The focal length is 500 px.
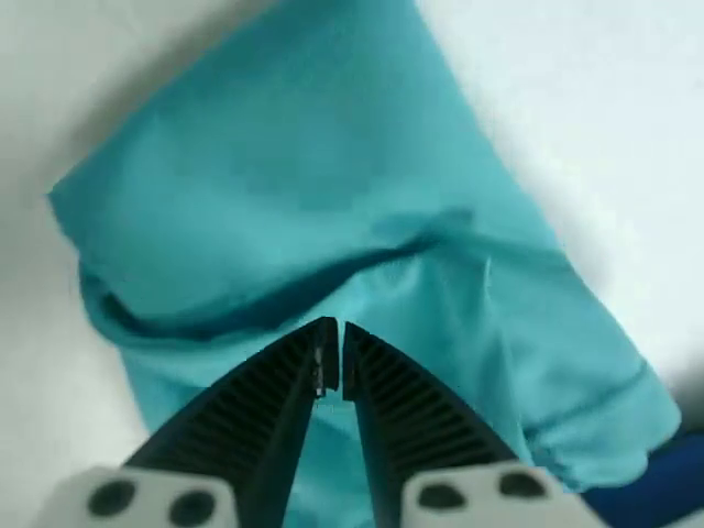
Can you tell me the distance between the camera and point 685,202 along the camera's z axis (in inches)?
7.06

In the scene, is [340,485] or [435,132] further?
[340,485]

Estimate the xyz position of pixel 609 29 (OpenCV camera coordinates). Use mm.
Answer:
(84, -73, 160)

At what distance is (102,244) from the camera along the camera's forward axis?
15.6cm

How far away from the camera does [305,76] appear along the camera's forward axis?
0.499 feet

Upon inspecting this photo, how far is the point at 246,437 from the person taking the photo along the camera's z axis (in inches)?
3.47

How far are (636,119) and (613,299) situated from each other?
66 mm

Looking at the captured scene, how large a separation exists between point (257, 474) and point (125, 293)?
0.336ft

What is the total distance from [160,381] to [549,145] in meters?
0.157

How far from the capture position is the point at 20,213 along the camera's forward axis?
0.548ft

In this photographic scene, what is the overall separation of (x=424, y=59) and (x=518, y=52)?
0.032 meters

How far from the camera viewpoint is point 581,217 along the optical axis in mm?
179

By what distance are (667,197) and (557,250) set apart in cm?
4.6

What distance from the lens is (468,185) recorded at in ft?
0.539

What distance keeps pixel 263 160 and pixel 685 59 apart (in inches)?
5.61

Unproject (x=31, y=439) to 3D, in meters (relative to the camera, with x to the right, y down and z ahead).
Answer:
(-0.121, 0.071, 0.193)

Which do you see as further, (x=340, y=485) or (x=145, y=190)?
(x=340, y=485)

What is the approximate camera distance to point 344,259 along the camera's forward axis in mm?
167

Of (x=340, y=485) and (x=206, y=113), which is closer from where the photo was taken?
(x=206, y=113)

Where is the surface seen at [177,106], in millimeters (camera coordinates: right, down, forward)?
(-50, -45, 149)

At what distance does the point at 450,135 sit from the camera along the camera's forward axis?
0.161 m
